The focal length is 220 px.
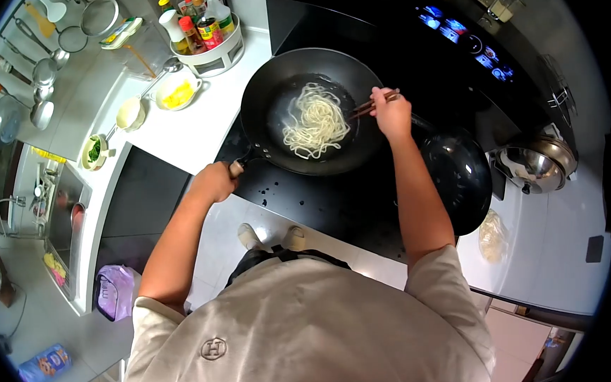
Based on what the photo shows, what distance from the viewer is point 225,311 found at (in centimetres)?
23.8

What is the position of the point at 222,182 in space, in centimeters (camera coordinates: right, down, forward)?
(-15.6, -1.6, 38.6)

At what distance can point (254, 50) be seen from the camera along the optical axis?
2.175 feet

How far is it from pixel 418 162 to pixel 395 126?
0.07 m

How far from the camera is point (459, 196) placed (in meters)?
0.58

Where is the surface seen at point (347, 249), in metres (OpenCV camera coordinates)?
(0.300, 0.419, 1.488)

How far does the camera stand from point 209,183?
0.37m

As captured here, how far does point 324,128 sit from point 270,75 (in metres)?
0.20

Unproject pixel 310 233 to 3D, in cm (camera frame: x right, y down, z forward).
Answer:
(3.2, 27.1, 136.4)

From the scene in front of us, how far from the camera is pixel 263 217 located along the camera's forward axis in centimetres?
137.9

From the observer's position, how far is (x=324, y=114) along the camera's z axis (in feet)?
1.86

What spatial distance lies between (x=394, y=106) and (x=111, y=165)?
91.8 cm

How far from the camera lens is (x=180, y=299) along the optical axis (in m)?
0.29

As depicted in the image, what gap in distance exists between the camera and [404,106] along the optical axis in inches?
13.77

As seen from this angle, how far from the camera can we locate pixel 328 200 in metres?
0.62

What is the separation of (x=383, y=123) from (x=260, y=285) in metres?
0.35

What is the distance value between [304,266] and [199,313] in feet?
0.64

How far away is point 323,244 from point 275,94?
1076 mm
